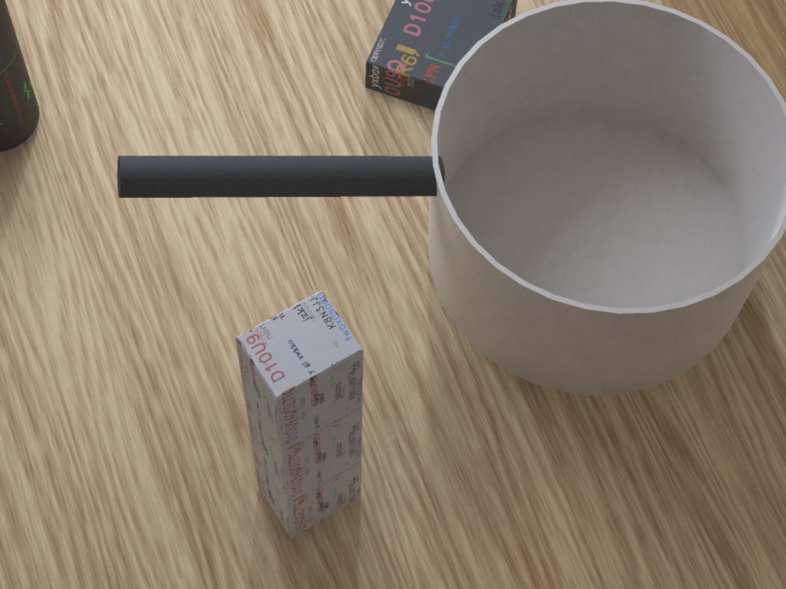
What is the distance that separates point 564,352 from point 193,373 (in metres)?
0.215

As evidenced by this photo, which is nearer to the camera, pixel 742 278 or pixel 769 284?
pixel 742 278

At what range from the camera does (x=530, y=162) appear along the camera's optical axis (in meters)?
1.000

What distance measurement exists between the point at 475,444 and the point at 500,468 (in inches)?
0.80

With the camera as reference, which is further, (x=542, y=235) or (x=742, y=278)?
(x=542, y=235)

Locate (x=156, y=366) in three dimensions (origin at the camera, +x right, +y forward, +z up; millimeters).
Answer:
(-137, 937, -42)

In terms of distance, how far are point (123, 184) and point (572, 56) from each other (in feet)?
0.957

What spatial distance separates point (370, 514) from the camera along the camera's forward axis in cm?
90.0

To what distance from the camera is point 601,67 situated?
0.974 meters

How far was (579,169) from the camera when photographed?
99.8cm

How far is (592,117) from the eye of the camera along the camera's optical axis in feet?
3.332

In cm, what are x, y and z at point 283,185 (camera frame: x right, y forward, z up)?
(-5.7, 84.9, 5.7)

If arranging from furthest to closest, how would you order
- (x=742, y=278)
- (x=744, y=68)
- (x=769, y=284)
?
(x=769, y=284) > (x=744, y=68) > (x=742, y=278)

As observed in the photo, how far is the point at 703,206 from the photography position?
0.989 m

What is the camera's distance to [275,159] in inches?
33.51

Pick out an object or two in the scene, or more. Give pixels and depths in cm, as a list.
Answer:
- pot (570, 191): 99.1 cm

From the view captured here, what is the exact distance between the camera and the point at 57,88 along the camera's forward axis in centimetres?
102.1

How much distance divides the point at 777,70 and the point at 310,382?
149.0cm
